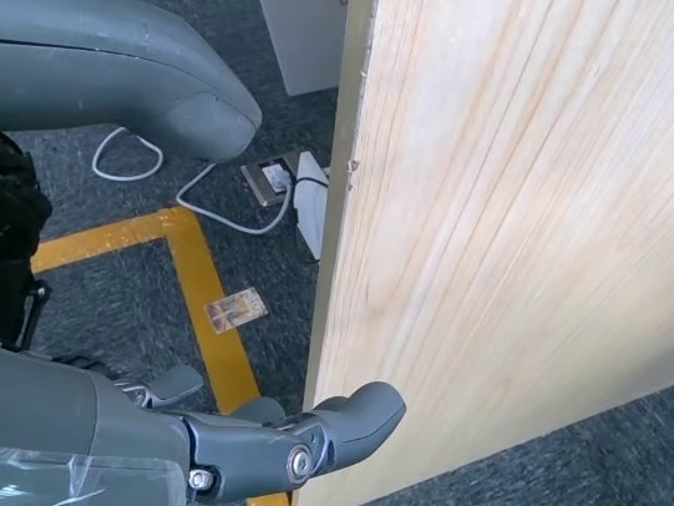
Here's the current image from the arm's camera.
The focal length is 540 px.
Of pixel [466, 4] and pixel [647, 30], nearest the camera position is pixel [466, 4].
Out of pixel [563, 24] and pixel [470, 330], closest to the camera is pixel [563, 24].
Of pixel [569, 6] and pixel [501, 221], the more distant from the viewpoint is pixel [501, 221].
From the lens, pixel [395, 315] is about 11 inches away.
